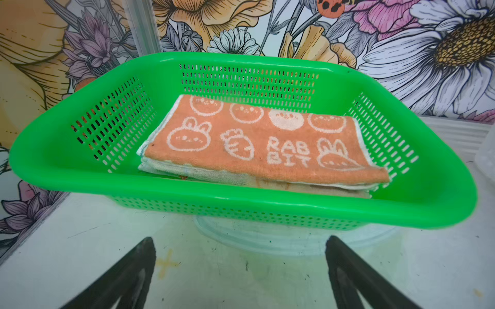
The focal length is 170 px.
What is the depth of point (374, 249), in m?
0.186
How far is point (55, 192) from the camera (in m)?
0.216
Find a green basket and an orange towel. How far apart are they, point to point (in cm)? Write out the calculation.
Green basket: at (73, 151), depth: about 17.2 cm
Orange towel: at (265, 143), depth: about 22.1 cm
Difference across the image: about 19.8 cm
Depth difference = 22.1 - 17.2 = 4.9 cm
Total distance = sqrt(difference across the image^2 + depth difference^2) = sqrt(19.8^2 + 4.9^2) = 20.4 cm
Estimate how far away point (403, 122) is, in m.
0.188
